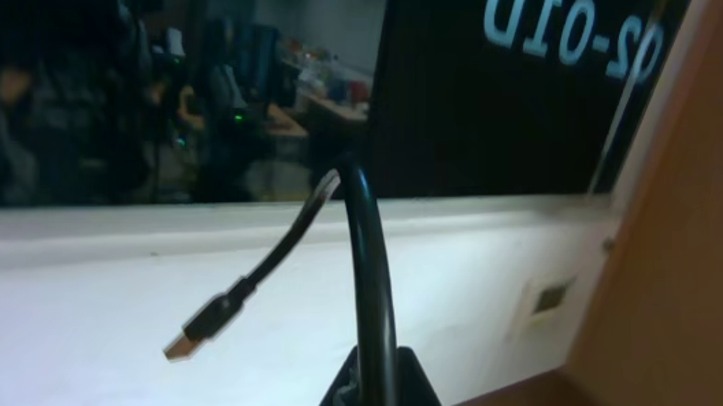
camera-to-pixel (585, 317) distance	901 mm
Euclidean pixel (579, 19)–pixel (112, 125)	620 mm
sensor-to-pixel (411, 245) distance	582 mm
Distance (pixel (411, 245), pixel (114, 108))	362 mm
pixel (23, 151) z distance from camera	405 mm
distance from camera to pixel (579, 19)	634 mm
